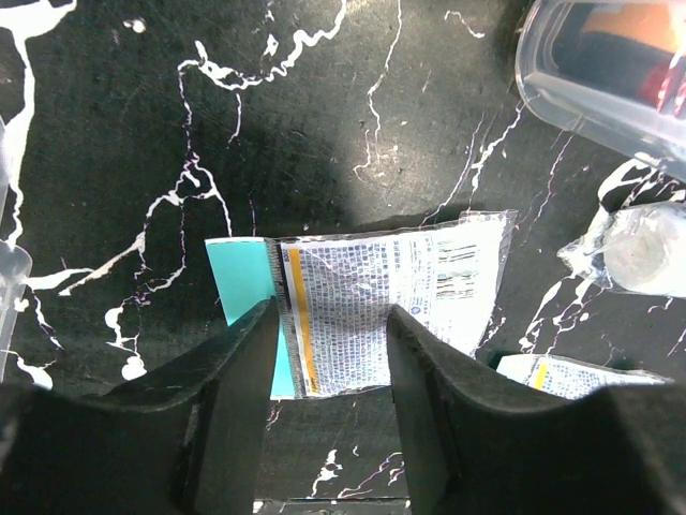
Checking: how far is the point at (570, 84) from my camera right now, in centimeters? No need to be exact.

Approx. 10 centimeters.

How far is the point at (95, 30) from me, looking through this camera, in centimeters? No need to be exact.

Approx. 10 centimeters.

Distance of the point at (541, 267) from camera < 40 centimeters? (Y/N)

Y.

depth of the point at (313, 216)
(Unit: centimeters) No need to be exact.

Approx. 14 centimeters.

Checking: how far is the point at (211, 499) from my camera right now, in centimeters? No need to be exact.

Approx. 8 centimeters.

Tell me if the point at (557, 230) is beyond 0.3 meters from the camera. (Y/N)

N.

